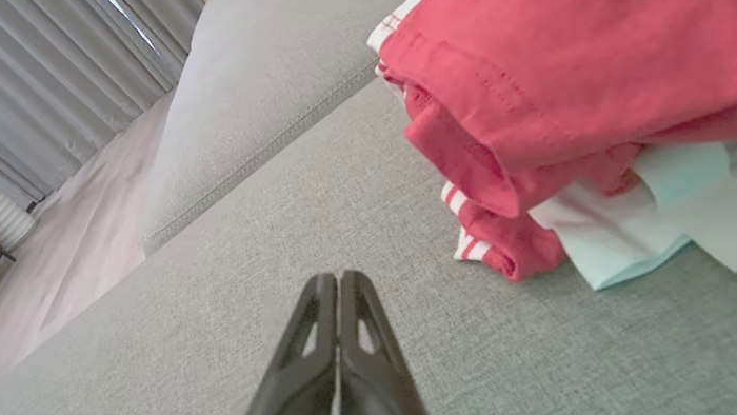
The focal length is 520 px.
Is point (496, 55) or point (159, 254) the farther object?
point (159, 254)

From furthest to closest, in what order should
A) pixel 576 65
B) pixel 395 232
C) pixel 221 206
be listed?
pixel 221 206, pixel 395 232, pixel 576 65

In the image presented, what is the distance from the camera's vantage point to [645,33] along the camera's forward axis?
14.9 centimetres

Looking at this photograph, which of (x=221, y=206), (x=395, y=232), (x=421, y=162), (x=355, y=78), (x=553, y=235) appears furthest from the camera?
(x=355, y=78)

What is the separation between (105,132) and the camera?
362.5cm

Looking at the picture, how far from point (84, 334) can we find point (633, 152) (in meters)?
0.38

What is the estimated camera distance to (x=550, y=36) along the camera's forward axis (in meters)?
0.16

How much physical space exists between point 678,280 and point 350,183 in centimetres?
17.4

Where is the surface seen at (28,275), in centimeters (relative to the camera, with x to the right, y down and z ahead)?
(-161.8, 32.1, 234.4)

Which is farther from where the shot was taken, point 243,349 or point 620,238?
point 243,349

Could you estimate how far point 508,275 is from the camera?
176 mm

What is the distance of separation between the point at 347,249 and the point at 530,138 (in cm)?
12.3

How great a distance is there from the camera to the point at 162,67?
3.52 meters

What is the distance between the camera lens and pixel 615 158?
16.0 cm

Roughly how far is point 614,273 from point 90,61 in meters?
3.91

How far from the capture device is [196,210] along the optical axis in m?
0.60

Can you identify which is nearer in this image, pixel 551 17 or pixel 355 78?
pixel 551 17

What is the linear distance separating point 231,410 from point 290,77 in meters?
0.47

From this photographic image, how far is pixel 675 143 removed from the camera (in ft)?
0.49

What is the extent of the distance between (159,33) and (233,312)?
11.895 ft

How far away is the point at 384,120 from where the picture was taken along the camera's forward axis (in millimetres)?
333

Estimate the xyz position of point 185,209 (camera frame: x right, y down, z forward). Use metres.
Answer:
(-0.214, 0.002, 0.597)

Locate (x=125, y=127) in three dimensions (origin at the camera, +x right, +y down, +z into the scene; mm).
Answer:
(-1729, -568, 3641)
